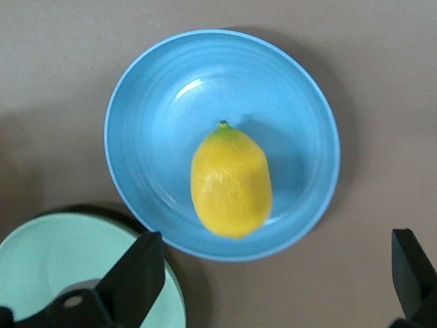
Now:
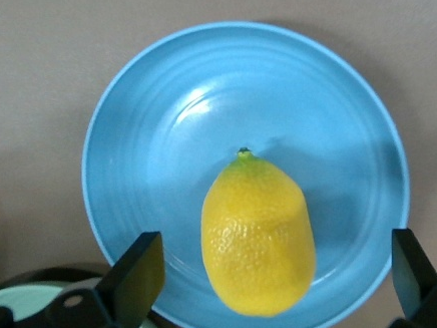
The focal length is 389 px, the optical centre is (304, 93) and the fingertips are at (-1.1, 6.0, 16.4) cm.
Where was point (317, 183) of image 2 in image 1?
[277, 147]
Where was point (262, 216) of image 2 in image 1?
[233, 168]
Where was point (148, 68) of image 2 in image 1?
[154, 59]
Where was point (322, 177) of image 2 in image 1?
[280, 143]
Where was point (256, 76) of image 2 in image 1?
[235, 68]
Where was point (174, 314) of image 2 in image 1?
[170, 239]
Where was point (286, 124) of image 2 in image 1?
[255, 104]
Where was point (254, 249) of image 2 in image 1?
[226, 190]
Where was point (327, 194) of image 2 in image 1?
[284, 155]
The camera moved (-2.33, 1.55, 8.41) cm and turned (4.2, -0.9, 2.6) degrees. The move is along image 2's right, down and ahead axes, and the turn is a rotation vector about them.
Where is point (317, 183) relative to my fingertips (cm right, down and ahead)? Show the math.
Same point in image 1: (277, 147)
Lens distortion: small
Corrected for the turn = (277, 147) rotated by (-4.2, 0.9, -2.6) degrees = (286, 177)
Shift in x = 286 - 317 = -31 px
Pixels from centre = 286 - 304 = -18 px
Depth = (focal length * move right - pixels from centre * move ahead) / shift = (389 * (-2.33) - (-18) * 8.41) / (-31) = (-906.37 - (-151.38)) / (-31) = -754.99 / (-31) = 24.4 cm
Right of the camera = (x - centre x) * depth / focal length = (317 - 304) * 24.4 / 389 = 0.8 cm
Down from the camera = (y - centre y) * depth / focal length = (183 - 93) * 24.4 / 389 = 5.6 cm
From the fingertips = (right, down, depth) - fingertips = (0.8, 5.6, 24.4) - (-1.1, 6.0, 16.4) = (1.9, -0.4, 8.0) cm
Is that point where the fingertips would close? no
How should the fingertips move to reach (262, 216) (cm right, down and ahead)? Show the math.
Same point in image 1: (233, 168)
Lens distortion: small
Corrected for the turn = (233, 168) rotated by (-4.2, 0.9, -2.6) degrees = (242, 201)
Shift in x = 242 - 262 = -20 px
Pixels from centre = 242 - 304 = -62 px
Depth = (focal length * move right - pixels from centre * move ahead) / shift = (389 * (-2.33) - (-62) * 8.41) / (-20) = (-906.37 - (-521.42)) / (-20) = -384.95 / (-20) = 19.2 cm
Right of the camera = (x - centre x) * depth / focal length = (262 - 304) * 19.2 / 389 = -2.1 cm
Down from the camera = (y - centre y) * depth / focal length = (216 - 93) * 19.2 / 389 = 6.1 cm
From the fingertips = (right, down, depth) - fingertips = (-2.1, 6.1, 19.2) - (-1.1, 6.0, 16.4) = (-1.0, 0.1, 2.8) cm
Is that point where the fingertips would close? no
